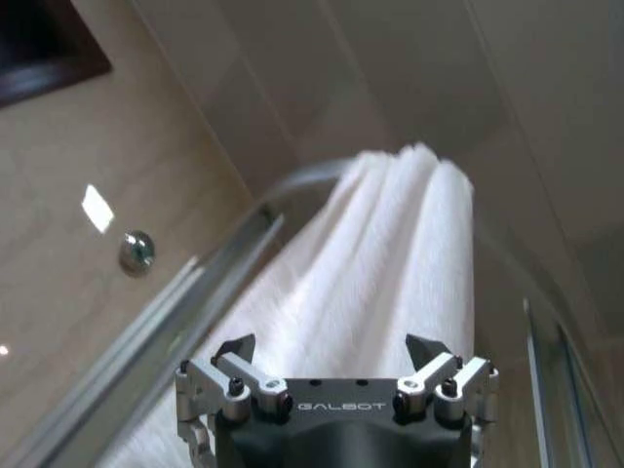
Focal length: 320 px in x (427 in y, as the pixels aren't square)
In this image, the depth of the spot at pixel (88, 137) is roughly 895 millimetres.
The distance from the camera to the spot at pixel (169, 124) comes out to 1091 millimetres.
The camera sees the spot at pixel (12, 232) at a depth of 723 millimetres.
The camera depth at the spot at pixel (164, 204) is 997 millimetres.
